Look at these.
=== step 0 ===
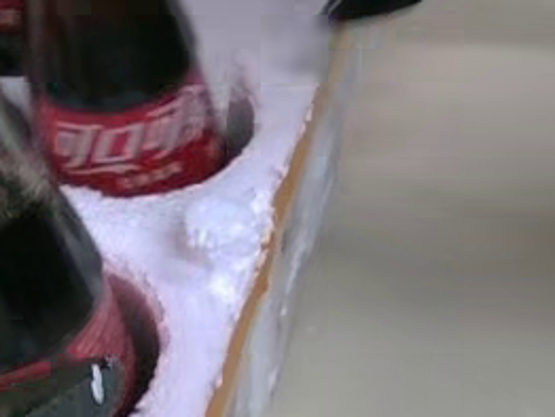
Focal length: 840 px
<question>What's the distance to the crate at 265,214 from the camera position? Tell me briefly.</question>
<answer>20.9 centimetres, roughly.</answer>
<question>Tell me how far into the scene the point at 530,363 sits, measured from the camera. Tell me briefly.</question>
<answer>29.1 centimetres from the camera.</answer>
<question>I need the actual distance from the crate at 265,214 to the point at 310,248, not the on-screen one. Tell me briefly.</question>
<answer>Close to 11.4 centimetres.</answer>
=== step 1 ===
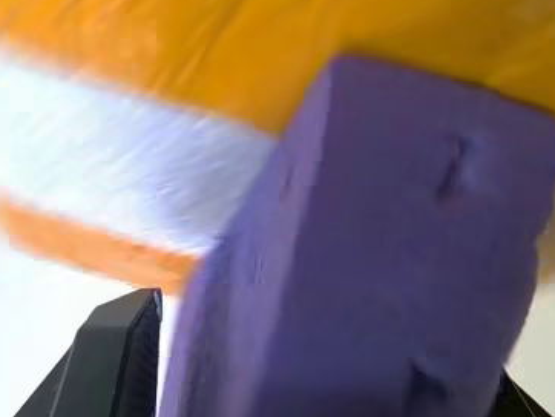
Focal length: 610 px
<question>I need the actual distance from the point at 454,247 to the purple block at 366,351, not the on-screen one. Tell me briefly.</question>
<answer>Roughly 1.4 centimetres in a straight line.</answer>
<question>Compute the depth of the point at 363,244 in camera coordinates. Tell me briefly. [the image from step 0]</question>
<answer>Looks like 33.2 centimetres.</answer>
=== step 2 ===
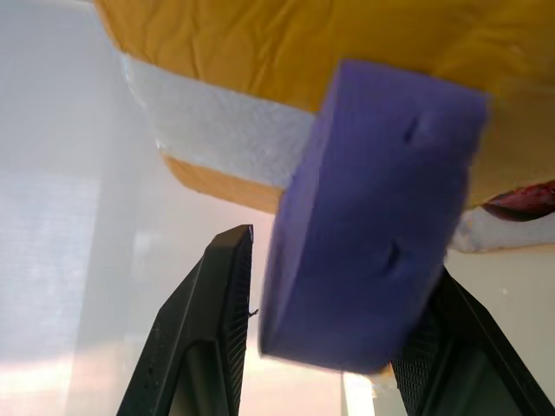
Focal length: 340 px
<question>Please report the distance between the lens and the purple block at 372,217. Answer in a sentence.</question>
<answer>The camera is 6.0 centimetres from the purple block at 372,217.</answer>
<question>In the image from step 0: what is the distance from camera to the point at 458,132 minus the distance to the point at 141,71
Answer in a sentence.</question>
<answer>It's 16.7 centimetres deeper.</answer>
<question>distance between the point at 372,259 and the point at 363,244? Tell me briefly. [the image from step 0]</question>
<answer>roughly 0.8 centimetres</answer>
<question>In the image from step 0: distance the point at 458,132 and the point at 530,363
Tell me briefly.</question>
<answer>Straight line: 13.1 centimetres.</answer>
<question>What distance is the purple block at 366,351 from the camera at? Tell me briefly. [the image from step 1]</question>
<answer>Somewhere near 6.3 centimetres.</answer>
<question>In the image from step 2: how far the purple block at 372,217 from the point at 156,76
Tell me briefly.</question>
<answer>About 5.3 centimetres, straight-line.</answer>
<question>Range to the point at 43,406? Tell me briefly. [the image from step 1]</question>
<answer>About 6.7 centimetres from the camera.</answer>
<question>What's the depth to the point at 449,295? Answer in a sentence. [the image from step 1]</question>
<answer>It's about 6.4 centimetres away.</answer>
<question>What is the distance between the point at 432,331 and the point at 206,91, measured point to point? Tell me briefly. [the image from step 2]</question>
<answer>About 6.6 centimetres.</answer>
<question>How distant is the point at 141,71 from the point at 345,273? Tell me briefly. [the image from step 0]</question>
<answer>13.3 centimetres</answer>
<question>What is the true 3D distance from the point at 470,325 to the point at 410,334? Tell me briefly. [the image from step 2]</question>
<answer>Close to 1.1 centimetres.</answer>
